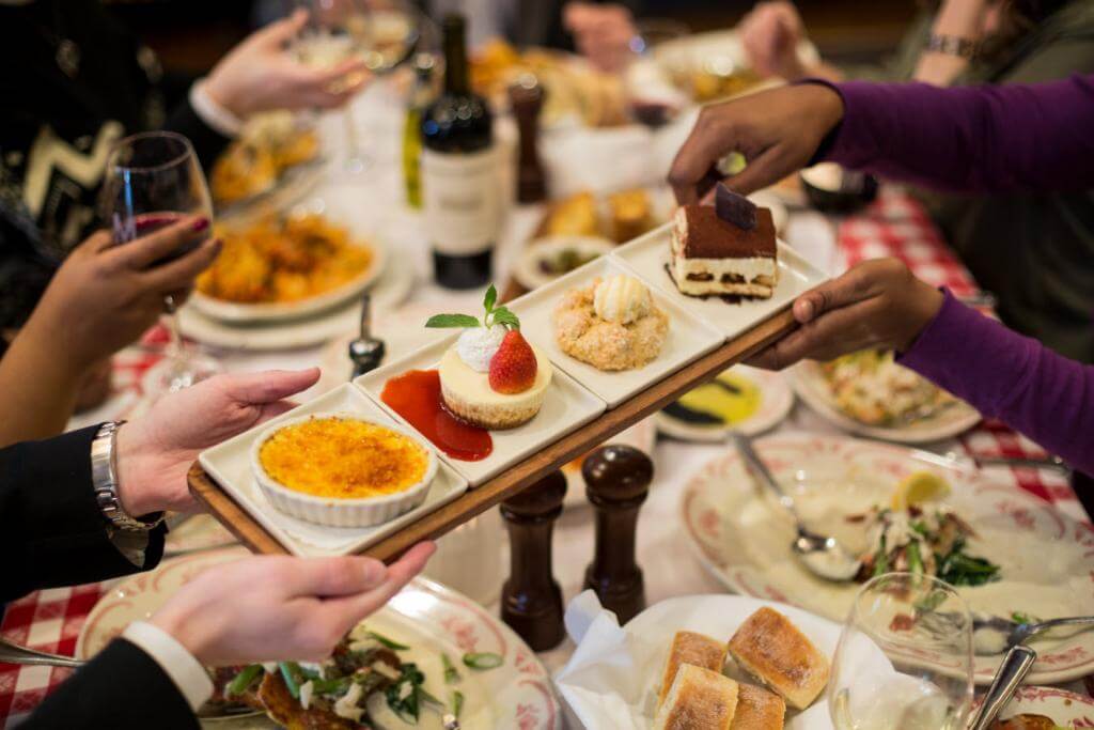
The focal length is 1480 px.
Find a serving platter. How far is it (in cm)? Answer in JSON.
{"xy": [544, 444], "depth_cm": 103.8}
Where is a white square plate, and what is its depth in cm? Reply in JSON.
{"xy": [308, 532], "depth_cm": 95.5}
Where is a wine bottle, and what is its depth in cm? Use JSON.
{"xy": [460, 173], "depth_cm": 149.8}
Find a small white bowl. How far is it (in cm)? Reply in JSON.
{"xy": [340, 506], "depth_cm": 94.5}
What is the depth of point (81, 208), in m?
1.668
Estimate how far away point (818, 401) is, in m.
1.412
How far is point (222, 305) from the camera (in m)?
1.514
